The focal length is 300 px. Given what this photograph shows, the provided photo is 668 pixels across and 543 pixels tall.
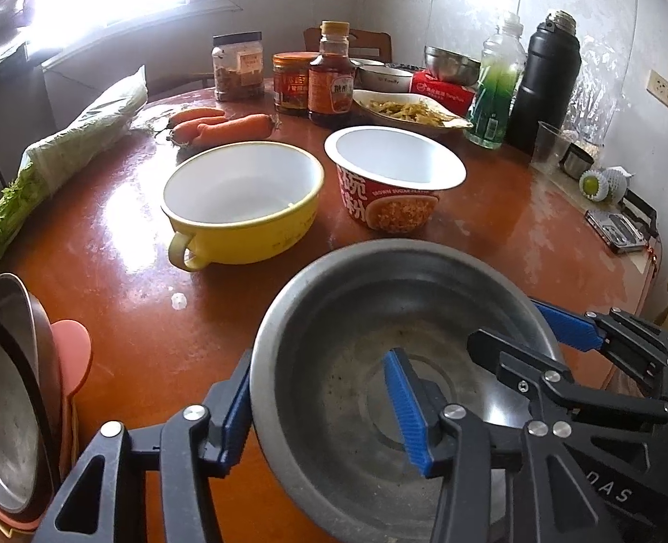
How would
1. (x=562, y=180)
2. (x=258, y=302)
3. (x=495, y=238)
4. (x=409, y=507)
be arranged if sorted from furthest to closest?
(x=562, y=180)
(x=495, y=238)
(x=258, y=302)
(x=409, y=507)

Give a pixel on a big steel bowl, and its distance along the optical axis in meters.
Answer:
[354,318], 0.148 meters

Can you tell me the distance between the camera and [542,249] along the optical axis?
0.768 feet

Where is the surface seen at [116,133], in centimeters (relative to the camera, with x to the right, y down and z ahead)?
(-33.9, -22.1, 33.0)

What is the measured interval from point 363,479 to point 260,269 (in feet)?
0.458

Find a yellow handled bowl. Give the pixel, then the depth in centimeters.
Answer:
(244,203), 22.3 centimeters

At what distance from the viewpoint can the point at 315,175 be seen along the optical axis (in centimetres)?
19.0

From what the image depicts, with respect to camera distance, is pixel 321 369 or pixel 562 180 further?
pixel 562 180

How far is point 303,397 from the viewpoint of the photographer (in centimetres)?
11.8

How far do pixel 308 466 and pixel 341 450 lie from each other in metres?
0.036

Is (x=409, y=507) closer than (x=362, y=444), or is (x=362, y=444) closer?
(x=409, y=507)

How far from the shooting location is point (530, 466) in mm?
51

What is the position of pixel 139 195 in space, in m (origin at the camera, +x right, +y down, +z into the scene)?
(-0.198, -0.079, 0.245)

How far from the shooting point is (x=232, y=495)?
0.099 m

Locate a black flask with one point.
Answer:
[546, 84]

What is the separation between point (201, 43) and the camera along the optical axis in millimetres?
891

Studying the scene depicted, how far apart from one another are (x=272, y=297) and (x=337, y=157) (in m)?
0.105

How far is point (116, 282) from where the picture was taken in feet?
0.562

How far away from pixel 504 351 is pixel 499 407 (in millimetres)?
42

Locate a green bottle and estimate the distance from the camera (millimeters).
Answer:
(495,88), 317 millimeters

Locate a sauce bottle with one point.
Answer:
[330,84]

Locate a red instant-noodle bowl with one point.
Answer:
(392, 175)

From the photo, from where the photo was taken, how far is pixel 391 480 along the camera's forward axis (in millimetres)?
102
